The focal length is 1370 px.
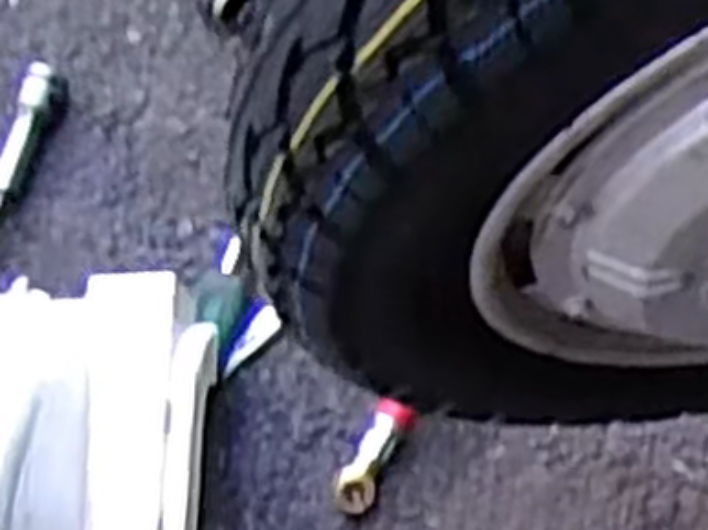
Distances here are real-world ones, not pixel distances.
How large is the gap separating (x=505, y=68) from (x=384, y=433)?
39.3cm

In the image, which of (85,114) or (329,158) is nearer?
(329,158)

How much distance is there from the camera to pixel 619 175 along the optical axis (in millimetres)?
324

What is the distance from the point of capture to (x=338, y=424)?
2.121 feet

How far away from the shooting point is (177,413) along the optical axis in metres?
0.60

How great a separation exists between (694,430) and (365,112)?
15.76 inches

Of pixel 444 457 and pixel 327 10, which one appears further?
pixel 444 457

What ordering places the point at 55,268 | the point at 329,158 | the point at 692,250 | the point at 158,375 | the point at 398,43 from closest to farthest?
1. the point at 398,43
2. the point at 329,158
3. the point at 692,250
4. the point at 158,375
5. the point at 55,268

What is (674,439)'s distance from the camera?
62.4 cm

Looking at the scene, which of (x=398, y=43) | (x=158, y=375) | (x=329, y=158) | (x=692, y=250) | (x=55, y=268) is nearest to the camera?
(x=398, y=43)

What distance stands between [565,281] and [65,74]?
1.359 ft

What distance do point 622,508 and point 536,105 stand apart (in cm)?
37.5

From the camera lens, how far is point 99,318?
61.0 cm

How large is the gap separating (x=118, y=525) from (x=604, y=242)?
11.69 inches

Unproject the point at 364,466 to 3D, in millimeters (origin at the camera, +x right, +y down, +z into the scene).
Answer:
(5, 90, 622)

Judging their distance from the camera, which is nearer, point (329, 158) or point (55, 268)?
point (329, 158)

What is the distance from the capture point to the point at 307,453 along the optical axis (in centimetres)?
64.1

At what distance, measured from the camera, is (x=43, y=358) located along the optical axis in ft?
1.96

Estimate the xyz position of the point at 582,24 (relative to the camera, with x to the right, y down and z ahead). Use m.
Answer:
(0.041, -0.043, 0.243)

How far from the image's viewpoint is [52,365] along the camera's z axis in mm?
591

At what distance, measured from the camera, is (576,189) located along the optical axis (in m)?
0.33

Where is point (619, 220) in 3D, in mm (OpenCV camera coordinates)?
(65, -11, 334)

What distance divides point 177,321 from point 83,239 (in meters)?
0.11
